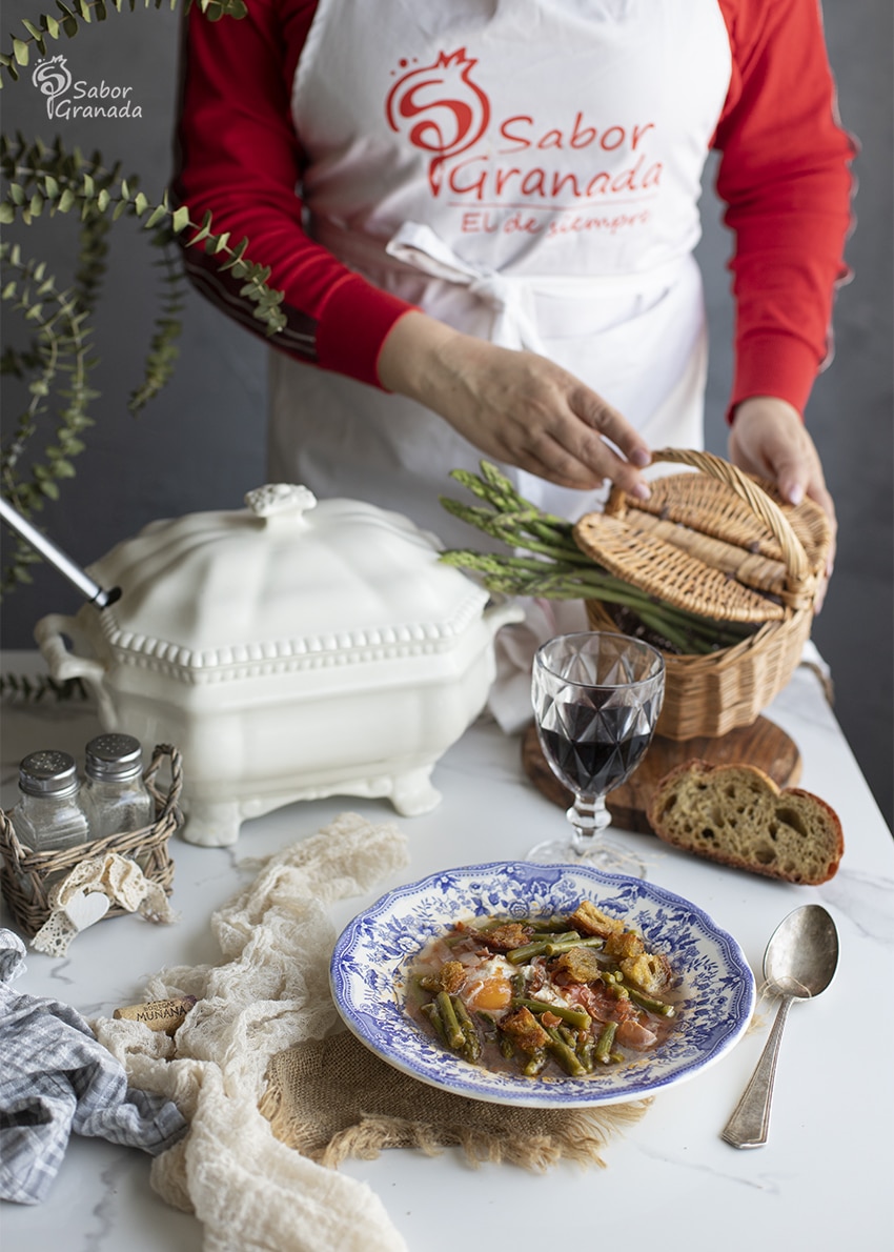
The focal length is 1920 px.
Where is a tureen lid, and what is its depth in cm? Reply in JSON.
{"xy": [281, 581], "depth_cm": 129.4}
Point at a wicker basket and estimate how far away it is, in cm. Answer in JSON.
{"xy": [759, 653], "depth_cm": 138.2}
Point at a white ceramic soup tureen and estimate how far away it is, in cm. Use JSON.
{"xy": [283, 652], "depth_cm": 127.1}
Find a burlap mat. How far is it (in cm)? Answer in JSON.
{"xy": [415, 1113], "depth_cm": 107.9}
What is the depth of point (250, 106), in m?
1.53
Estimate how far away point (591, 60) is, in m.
1.49
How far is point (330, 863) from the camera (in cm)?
127.7
